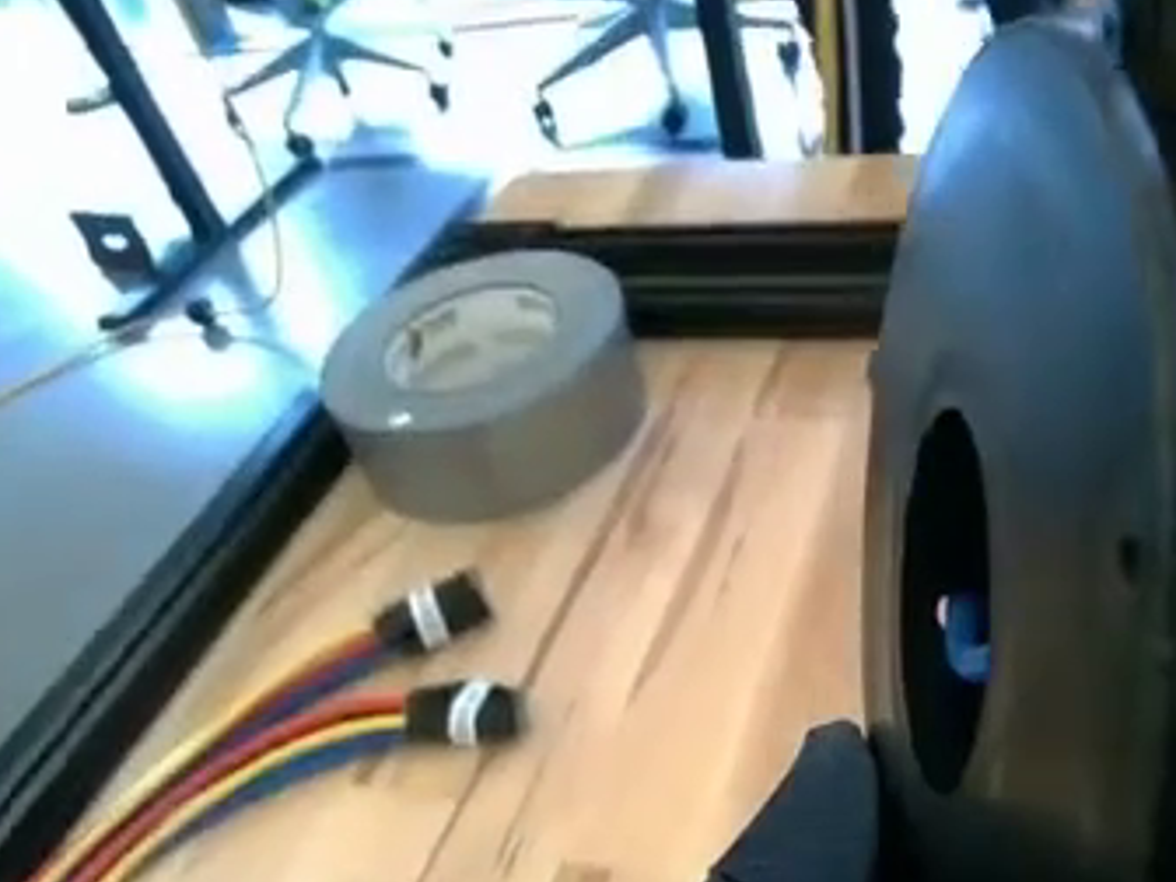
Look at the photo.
### If the camera were focused on the black round plastic spool at (x=1037, y=446), would switching to the tape roll at (x=477, y=383) mean focusing nearer? Answer in JSON.
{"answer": "no"}

### Suppose a bug flipped the camera feed horizontally. Would the tape roll at (x=477, y=383) then show up to the left or right of the black round plastic spool at (x=1037, y=446)? Answer in JSON.
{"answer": "right"}

### In image terms, which way, left or right, should the gripper shift to go from the black round plastic spool at (x=1037, y=446) over to the tape roll at (x=477, y=383)? Answer in JSON.
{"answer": "left"}

